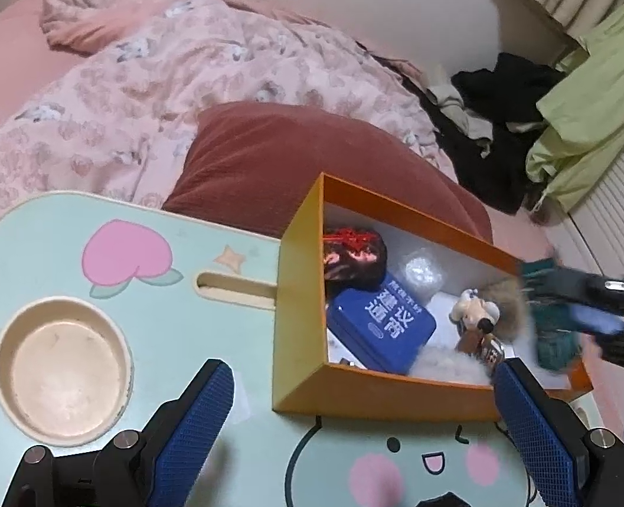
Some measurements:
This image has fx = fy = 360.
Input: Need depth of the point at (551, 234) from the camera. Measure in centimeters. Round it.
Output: It's about 101 cm away.
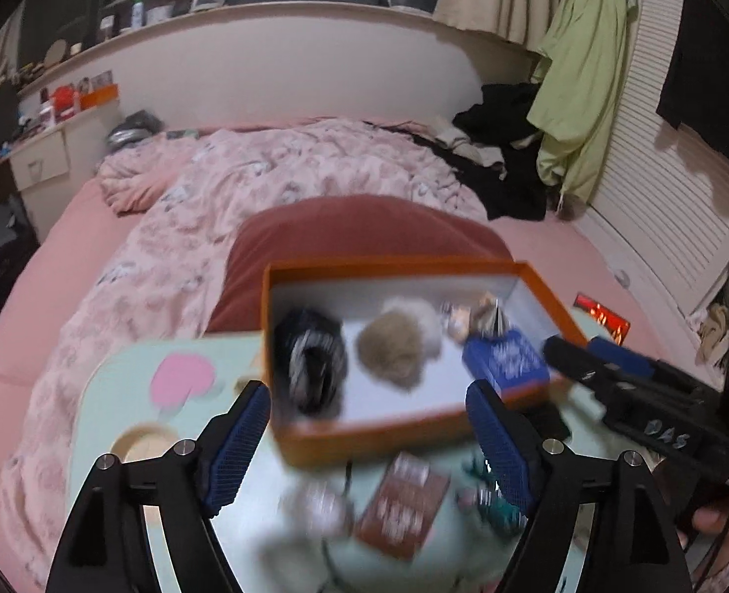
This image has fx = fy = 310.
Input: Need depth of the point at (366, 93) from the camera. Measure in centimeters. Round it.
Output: It's about 105 cm away.
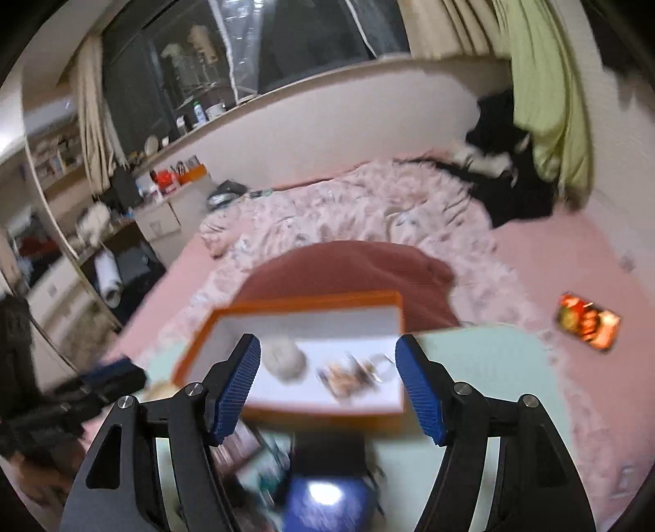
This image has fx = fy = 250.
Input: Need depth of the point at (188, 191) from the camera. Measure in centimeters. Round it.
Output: It's about 121 cm away.
